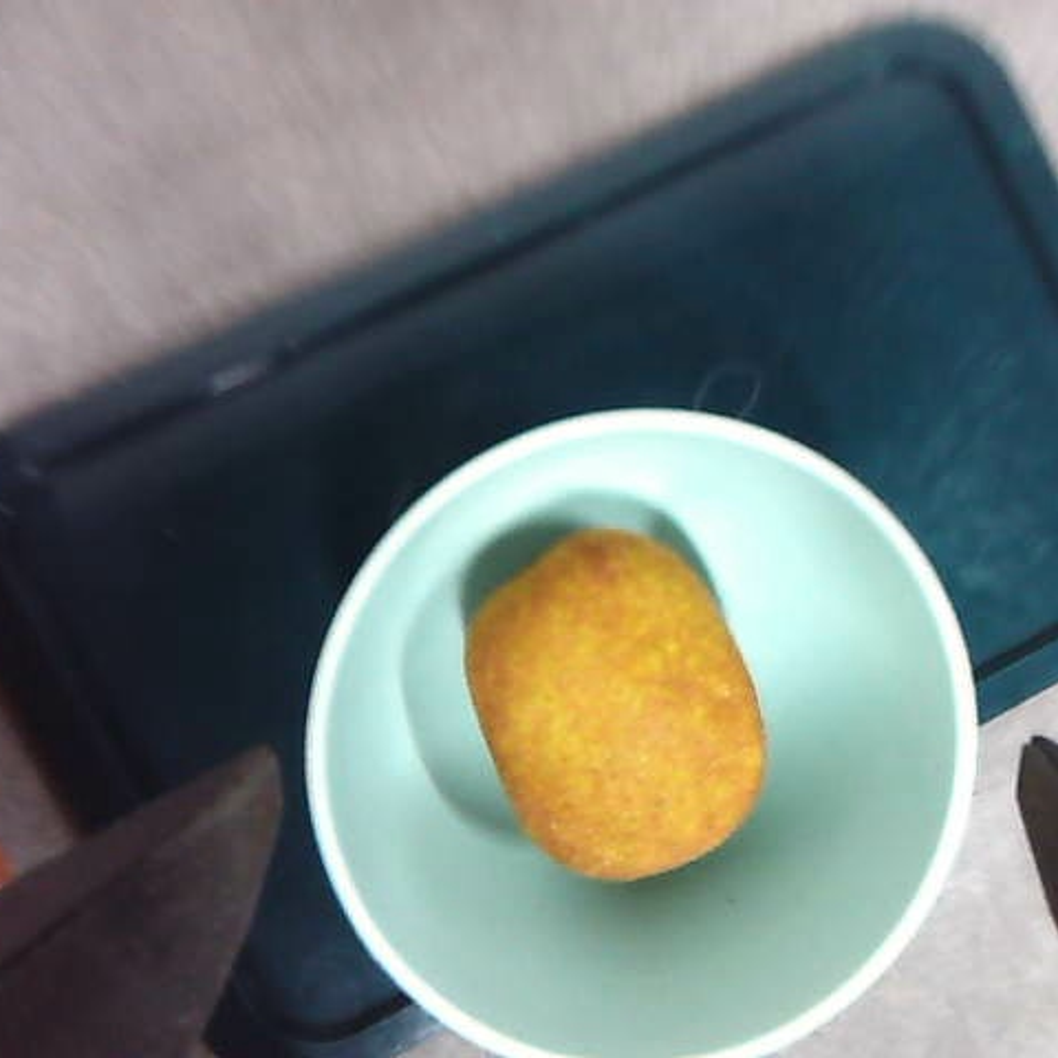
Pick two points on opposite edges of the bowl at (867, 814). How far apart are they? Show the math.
True size ~ 12.7 cm
Edges: (307, 733), (975, 733)
Apparent size = 975 - 307 = 668 px
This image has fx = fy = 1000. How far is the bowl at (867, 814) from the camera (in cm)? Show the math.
Depth = focal length * true size / apparent size = 1000 * 12.7 / 668 = 19.0 cm
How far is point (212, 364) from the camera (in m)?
0.227
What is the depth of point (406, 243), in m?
0.237
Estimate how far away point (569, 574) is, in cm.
20.4
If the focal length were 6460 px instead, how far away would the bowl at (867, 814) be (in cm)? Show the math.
Depth = focal length * true size / apparent size = 6460 * 12.7 / 668 = 122.8 cm
